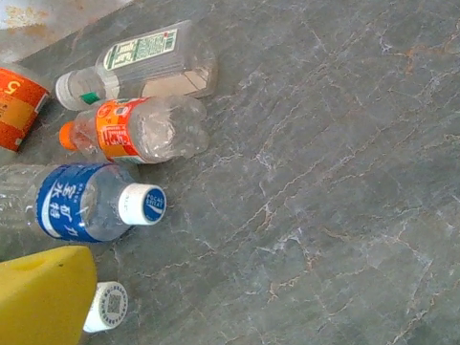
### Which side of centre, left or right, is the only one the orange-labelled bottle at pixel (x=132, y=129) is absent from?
right

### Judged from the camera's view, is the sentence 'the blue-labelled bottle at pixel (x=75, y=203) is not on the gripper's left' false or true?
false

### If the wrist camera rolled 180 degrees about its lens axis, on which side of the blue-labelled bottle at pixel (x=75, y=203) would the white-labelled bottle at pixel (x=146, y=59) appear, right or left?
left

